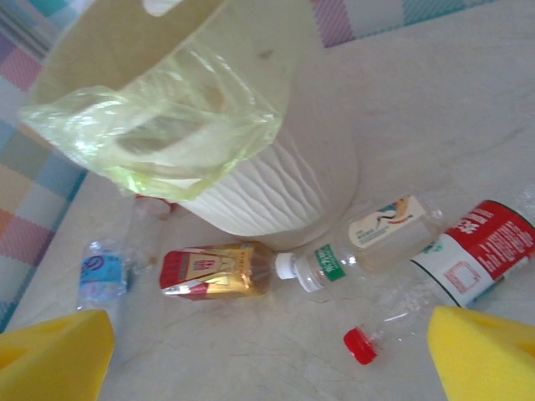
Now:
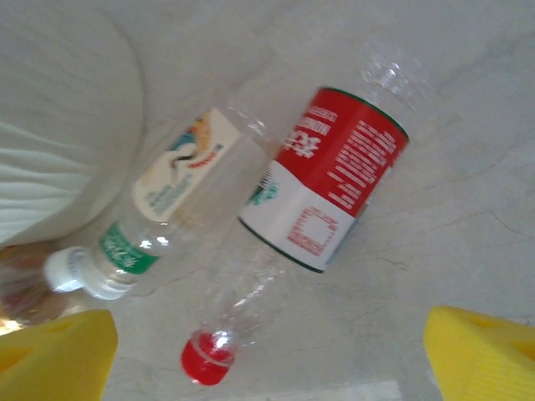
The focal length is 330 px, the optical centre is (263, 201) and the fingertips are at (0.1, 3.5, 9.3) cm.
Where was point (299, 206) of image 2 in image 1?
[456, 259]
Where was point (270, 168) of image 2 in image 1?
[439, 237]
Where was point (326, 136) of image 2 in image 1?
[483, 225]
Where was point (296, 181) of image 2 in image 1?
[457, 244]
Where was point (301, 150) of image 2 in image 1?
[464, 229]
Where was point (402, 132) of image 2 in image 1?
out of view
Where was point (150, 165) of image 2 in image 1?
[364, 216]
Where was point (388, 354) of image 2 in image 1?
out of view
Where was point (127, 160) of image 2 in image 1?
[337, 216]
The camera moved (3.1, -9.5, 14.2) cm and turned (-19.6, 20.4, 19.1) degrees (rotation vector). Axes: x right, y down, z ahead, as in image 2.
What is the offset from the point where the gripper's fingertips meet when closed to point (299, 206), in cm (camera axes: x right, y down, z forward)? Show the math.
In image 1: (456, 259)
Lens distortion: small
Without the rotation = (456, 259) rotated by (19.6, -20.4, -19.1) degrees = (314, 104)
Shift in y = 104 - 206 = -102 px
Pixels from centre = 104 - 201 = -97 px
Depth = (focal length · move down - pixels from centre · move ahead) / shift = (330 · (-9.5) - (-97) · 14.2) / (-102) = (-3135 - (-1377.4)) / (-102) = -1757.6 / (-102) = 17.2 cm
Right of the camera = (x - centre x) · depth / focal length = (299 - 263) · 17.2 / 330 = 1.9 cm
Down from the camera = (y - centre y) · depth / focal length = (206 - 201) · 17.2 / 330 = 0.3 cm
From the fingertips = (right, down, depth) - fingertips = (1.9, 0.3, 17.2) - (0.1, 3.5, 9.3) = (1.8, -3.2, 7.9) cm
Between the fingers? no
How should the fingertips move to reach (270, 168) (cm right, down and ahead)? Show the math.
In image 1: (439, 237)
Lens distortion: small
Without the rotation = (439, 237) rotated by (19.6, -20.4, -19.1) degrees = (296, 88)
Shift in y = 88 - 168 = -80 px
Pixels from centre = 88 - 201 = -113 px
Depth = (focal length · move down - pixels from centre · move ahead) / shift = (330 · (-9.5) - (-113) · 14.2) / (-80) = (-3135 - (-1604.6)) / (-80) = -1530.4 / (-80) = 19.1 cm
Right of the camera = (x - centre x) · depth / focal length = (270 - 263) · 19.1 / 330 = 0.4 cm
Down from the camera = (y - centre y) · depth / focal length = (168 - 201) · 19.1 / 330 = -1.9 cm
From the fingertips = (right, down, depth) - fingertips = (0.4, -1.9, 19.1) - (0.1, 3.5, 9.3) = (0.3, -5.4, 9.8) cm
Between the fingers? no
